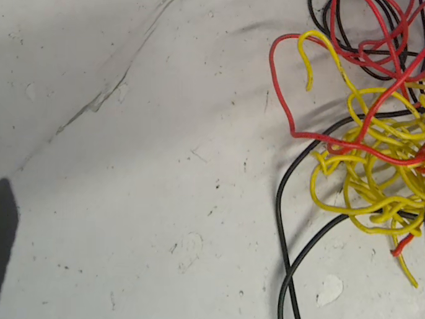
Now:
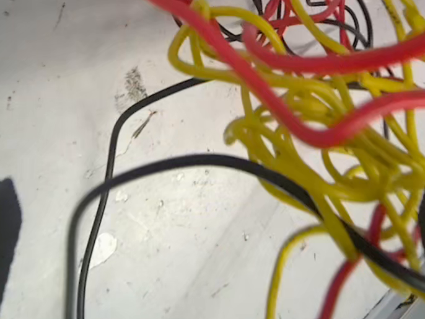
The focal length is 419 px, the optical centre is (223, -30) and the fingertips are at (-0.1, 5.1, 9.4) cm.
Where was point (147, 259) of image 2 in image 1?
[371, 302]
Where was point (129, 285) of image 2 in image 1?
out of view
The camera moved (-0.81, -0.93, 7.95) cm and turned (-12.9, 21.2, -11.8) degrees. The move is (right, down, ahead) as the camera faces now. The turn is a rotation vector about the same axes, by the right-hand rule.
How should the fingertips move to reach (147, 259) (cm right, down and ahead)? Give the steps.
In image 1: (371, 302)
Lens distortion: small
Corrected for the turn = (371, 302) rotated by (12.9, -21.2, 11.8) degrees = (152, 167)
Parallax in y = 167 − 259 = -92 px
Pixels from centre = 167 − (-30) = 197 px
Depth = (focal length × move down − pixels from centre × move ahead) / parallax = (419 × (-0.93) − 197 × 7.95) / (-92) = (-389.67 − 1566.15) / (-92) = -1955.82 / (-92) = 21.3 cm
Right of the camera ≈ -3.9 cm
Down from the camera ≈ 13.8 cm
Offset = (right, down, depth) − fingertips = (-3.9, 13.8, 21.3) − (-0.1, 5.1, 9.4) = (-3.8, 8.7, 11.9) cm
If I closed now, would that point be between the fingertips? no
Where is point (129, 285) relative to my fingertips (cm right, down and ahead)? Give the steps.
In image 1: out of view, so can't triangulate
Depth ≈ 20.1 cm
Right of the camera ≈ -4.5 cm
Down from the camera ≈ 14.2 cm
Offset = (right, down, depth) − fingertips = (-4.5, 14.2, 20.1) − (-0.1, 5.1, 9.4) = (-4.4, 9.1, 10.7) cm
If I closed now, would that point be between the fingertips? no
